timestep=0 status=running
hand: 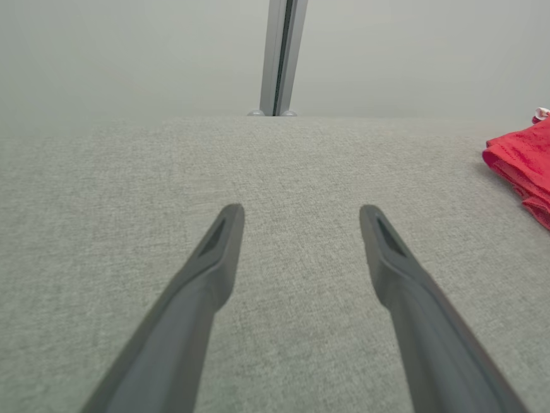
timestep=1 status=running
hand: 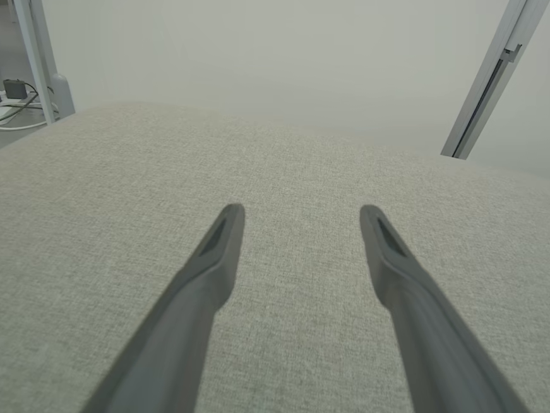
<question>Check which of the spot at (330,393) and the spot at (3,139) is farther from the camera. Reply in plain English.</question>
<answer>In terms of distance to the camera, between the spot at (330,393) and the spot at (3,139) the larger belongs to the spot at (3,139).</answer>
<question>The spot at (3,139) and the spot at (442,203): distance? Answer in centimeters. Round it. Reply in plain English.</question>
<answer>The actual distance between the spot at (3,139) and the spot at (442,203) is close to 136 cm.</answer>
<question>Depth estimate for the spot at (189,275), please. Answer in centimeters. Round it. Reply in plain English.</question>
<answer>Relative to the camera, the spot at (189,275) sits at a depth of 8 cm.</answer>
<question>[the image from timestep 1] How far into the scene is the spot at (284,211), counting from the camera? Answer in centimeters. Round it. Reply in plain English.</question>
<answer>From the lens, the spot at (284,211) is about 26 cm away.</answer>
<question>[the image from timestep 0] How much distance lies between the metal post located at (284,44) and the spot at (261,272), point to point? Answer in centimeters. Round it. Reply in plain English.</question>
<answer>The segment joining the metal post located at (284,44) and the spot at (261,272) has a length of 53 cm.</answer>
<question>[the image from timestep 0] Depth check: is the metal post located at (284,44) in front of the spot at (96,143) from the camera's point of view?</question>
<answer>No</answer>
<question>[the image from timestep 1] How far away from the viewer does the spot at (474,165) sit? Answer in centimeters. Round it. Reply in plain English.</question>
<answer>The depth at the spot at (474,165) is 39 cm.</answer>
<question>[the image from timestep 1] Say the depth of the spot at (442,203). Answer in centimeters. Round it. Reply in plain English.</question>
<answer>Relative to the camera, the spot at (442,203) sits at a depth of 29 cm.</answer>
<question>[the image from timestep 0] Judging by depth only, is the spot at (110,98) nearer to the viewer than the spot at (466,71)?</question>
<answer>Yes</answer>
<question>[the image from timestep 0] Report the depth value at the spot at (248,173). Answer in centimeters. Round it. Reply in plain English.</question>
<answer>In camera coordinates, the spot at (248,173) has a depth of 22 cm.</answer>
